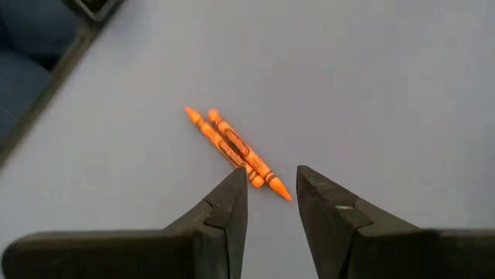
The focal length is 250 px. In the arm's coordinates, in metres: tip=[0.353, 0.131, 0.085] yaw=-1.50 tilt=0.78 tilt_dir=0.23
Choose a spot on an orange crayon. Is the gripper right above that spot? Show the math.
Orange crayon: pixel (248, 153)
Spot straight below the gripper: (279, 209)
Error right in the image: about -0.020 m
Error up in the image: about 0.042 m
Image right, in the arm's axes = (cos(yaw), sin(yaw)) = (cos(-1.50), sin(-1.50)) = (0.071, -0.997)
Image up, in the arm's axes = (-sin(yaw), cos(yaw)) = (0.997, 0.071)
Move = error right * image right + error up * image up = -0.020 * (0.071, -0.997) + 0.042 * (0.997, 0.071) = (0.040, 0.023) m
Goal = tip + move = (0.353, 0.131) + (0.040, 0.023) = (0.393, 0.154) m
Length of the move = sqrt(0.040^2 + 0.023^2) = 0.046 m
Lined up (within 0.02 m)? 0.046 >= 0.02, so no
